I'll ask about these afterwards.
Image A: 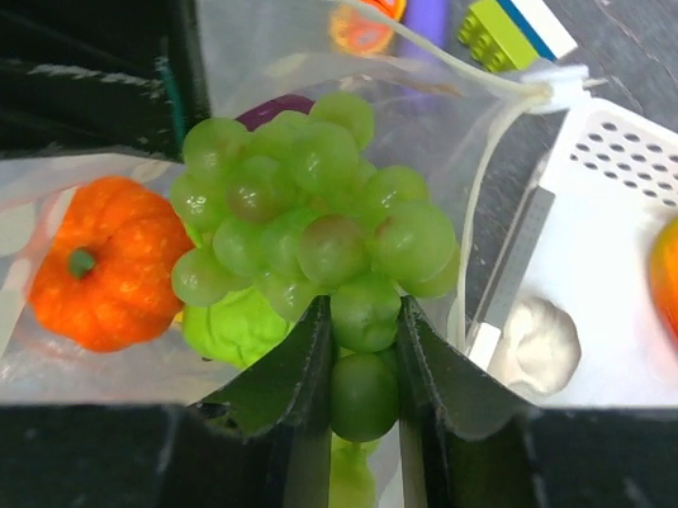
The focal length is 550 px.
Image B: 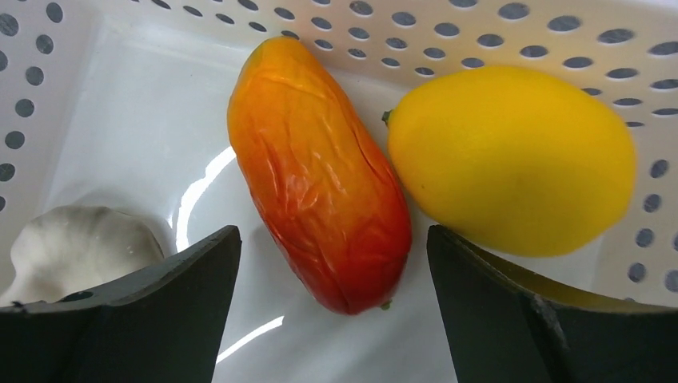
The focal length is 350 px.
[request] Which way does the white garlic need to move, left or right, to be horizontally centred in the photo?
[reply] Right.
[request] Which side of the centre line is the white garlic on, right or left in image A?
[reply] Right.
